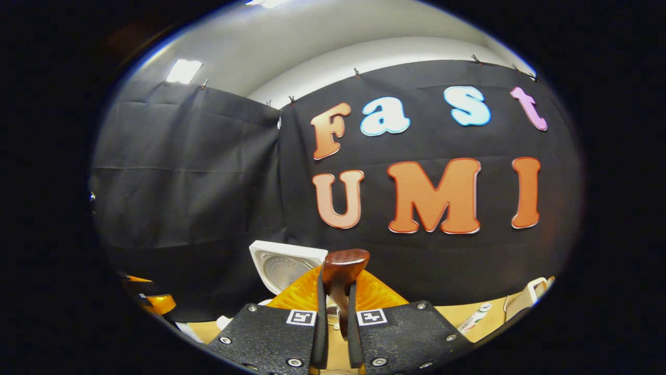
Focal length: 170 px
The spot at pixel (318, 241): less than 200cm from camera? yes
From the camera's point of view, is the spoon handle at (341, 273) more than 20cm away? no
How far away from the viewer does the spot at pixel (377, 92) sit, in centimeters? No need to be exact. about 70cm
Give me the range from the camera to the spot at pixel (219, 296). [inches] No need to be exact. about 24in
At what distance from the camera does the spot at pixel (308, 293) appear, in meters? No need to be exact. about 0.09m
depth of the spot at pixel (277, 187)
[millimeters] about 1245mm
